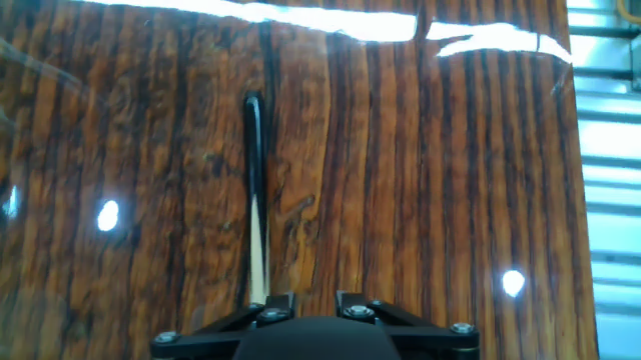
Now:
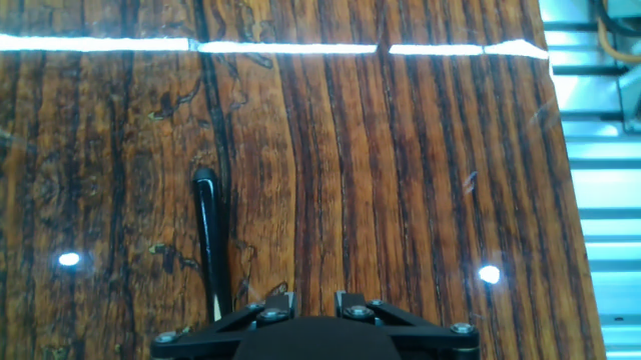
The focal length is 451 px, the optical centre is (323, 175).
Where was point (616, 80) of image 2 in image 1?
[629, 42]
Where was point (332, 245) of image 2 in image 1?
[356, 168]
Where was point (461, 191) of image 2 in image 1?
[475, 131]
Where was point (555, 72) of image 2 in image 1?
[574, 32]
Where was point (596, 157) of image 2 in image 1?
[604, 111]
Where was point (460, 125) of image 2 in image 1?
[481, 73]
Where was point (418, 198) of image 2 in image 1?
[436, 133]
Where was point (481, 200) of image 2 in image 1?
[493, 140]
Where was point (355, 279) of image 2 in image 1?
[373, 199]
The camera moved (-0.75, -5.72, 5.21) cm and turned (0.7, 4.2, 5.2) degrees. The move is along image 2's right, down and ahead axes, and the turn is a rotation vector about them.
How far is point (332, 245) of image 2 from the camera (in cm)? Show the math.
Same point in image 1: (356, 168)
Lens distortion: small
Corrected for the turn = (356, 168) rotated by (-0.7, -4.2, -5.2) degrees = (322, 172)
Disparity in y = 172 - 245 = -73 px
Pixels from centre = 172 - 175 = -3 px
Depth = (focal length · move down - pixels from centre · move ahead) / disparity = (451 · (-5.72) - (-3) · 5.21) / (-73) = (-2579.72 - (-15.63)) / (-73) = -2564.09 / (-73) = 35.1 cm
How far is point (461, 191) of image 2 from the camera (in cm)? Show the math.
Same point in image 1: (475, 131)
Lens distortion: small
Corrected for the turn = (475, 131) rotated by (-0.7, -4.2, -5.2) degrees = (435, 126)
Disparity in y = 126 - 191 = -65 px
Pixels from centre = 126 - 175 = -49 px
Depth = (focal length · move down - pixels from centre · move ahead) / disparity = (451 · (-5.72) - (-49) · 5.21) / (-65) = (-2579.72 - (-255.29)) / (-65) = -2324.43 / (-65) = 35.8 cm
